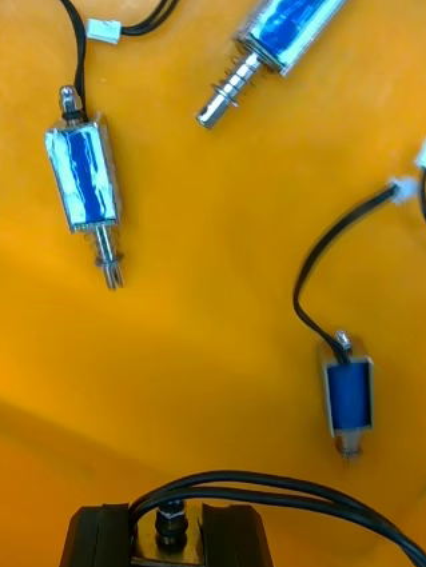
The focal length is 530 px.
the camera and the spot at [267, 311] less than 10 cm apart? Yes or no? no
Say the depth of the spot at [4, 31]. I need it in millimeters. The depth of the spot at [4, 31] is 138 mm.
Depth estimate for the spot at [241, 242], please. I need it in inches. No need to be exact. From the viewpoint of this photo, the spot at [241, 242] is 7 in away.
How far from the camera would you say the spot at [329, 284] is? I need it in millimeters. Along the camera's viewing axis, the spot at [329, 284] is 175 mm out.
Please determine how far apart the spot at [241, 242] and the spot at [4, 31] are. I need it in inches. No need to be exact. The Euclidean distance from the spot at [241, 242] to the spot at [4, 31] measures 4 in.
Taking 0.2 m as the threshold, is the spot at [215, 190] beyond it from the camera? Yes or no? no
